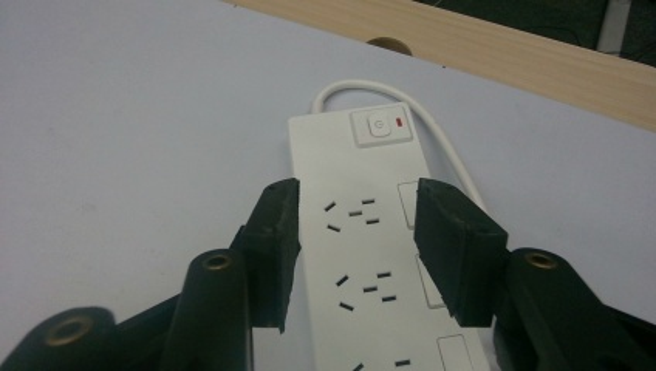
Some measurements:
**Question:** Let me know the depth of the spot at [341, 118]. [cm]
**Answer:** About 23.0 cm

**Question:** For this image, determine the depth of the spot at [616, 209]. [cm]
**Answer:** About 22.4 cm

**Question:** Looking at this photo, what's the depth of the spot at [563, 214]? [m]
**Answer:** About 0.224 m

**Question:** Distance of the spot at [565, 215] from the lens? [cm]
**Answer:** About 22.3 cm

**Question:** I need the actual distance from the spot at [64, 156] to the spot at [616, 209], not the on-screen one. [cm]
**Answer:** About 39.3 cm

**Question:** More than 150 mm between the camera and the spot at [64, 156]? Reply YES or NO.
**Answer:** YES

